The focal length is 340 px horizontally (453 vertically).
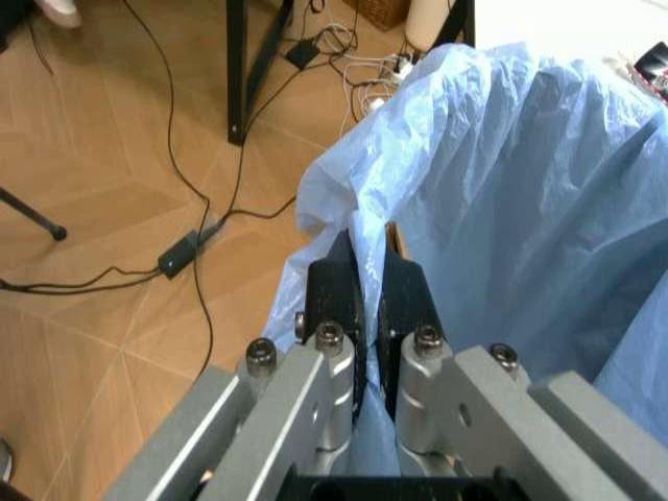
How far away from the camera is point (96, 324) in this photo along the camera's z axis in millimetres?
864

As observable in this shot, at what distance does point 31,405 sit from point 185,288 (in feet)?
1.235

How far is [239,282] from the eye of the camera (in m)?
1.010

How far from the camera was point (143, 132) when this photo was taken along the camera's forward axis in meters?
1.176

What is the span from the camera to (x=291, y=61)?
1541mm

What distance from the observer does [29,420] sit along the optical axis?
0.745 metres

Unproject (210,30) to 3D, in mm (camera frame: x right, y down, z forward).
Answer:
(-547, -748, 1513)

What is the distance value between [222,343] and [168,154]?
56.2 centimetres

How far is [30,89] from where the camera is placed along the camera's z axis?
114.5cm

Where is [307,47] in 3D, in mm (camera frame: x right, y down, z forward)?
(-118, -731, 1606)

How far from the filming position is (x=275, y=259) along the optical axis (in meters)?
1.072

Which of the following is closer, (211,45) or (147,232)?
(147,232)

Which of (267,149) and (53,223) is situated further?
(267,149)

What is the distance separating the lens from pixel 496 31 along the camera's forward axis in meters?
0.338

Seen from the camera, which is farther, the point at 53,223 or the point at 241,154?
the point at 241,154

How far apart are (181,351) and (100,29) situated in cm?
112.3

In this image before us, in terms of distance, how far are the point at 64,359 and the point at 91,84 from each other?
0.799 metres

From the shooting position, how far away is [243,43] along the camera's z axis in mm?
1022

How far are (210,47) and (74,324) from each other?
1.013 meters

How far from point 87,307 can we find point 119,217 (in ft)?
0.749

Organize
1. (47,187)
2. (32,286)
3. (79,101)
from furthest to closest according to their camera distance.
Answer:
1. (79,101)
2. (47,187)
3. (32,286)

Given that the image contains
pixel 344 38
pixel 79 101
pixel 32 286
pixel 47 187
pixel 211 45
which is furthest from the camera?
pixel 344 38

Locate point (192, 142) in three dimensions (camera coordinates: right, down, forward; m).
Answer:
(-0.498, -0.295, 1.206)
